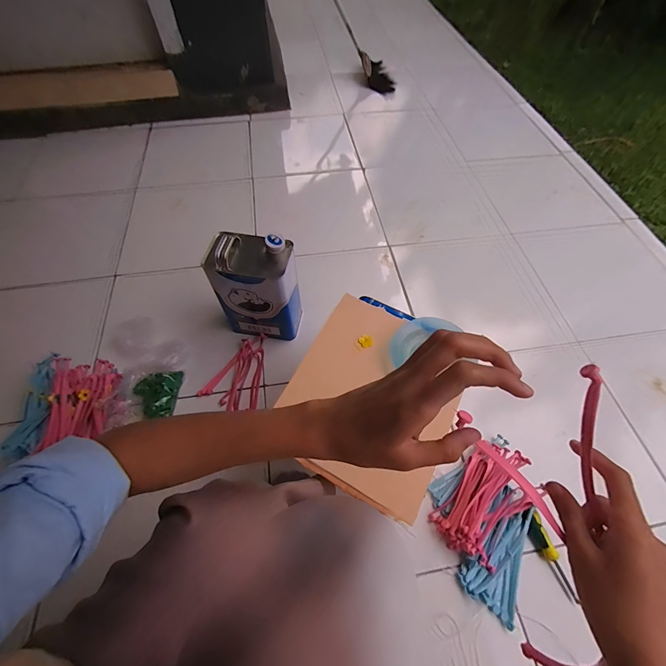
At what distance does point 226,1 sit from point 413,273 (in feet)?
3.63

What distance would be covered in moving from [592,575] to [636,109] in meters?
2.44

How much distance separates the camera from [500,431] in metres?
0.75

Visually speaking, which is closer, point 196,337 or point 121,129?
point 196,337

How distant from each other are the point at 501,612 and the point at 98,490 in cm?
119.4

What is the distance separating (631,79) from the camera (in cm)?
184.6

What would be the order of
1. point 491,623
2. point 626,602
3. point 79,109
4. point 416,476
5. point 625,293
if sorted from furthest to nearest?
point 79,109 → point 625,293 → point 491,623 → point 416,476 → point 626,602

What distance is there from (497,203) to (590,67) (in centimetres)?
165.1

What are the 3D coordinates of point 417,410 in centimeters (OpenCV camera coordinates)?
(5.3, 4.8, 20.4)

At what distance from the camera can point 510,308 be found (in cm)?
93.4

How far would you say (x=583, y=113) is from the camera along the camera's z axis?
170.1 centimetres

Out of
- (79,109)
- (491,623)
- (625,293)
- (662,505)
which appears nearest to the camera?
(491,623)

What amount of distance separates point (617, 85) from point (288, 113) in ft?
6.20

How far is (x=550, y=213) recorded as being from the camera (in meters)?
1.05

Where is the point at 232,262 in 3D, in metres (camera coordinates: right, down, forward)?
(-0.202, -0.142, 0.657)

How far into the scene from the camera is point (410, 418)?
207 millimetres

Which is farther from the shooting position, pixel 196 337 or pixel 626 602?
pixel 196 337

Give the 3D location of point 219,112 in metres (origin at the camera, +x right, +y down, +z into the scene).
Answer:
(-0.434, -0.844, 1.247)

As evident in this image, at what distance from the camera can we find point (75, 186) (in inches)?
41.22

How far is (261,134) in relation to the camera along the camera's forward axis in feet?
4.08

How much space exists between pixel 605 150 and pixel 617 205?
2.585ft

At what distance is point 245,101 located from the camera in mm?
1259

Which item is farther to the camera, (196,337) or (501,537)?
(196,337)
